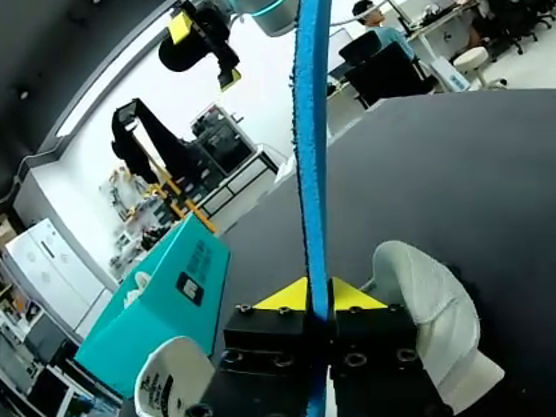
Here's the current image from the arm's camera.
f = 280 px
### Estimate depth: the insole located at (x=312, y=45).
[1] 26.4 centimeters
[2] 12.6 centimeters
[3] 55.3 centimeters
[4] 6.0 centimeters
4

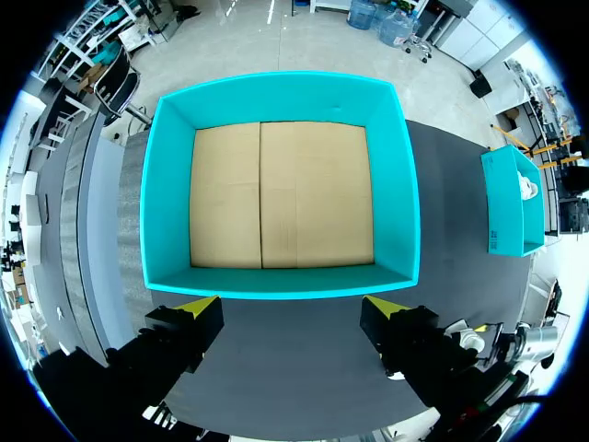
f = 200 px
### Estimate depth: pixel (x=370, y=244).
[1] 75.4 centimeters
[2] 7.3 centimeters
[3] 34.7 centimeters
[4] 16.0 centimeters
3

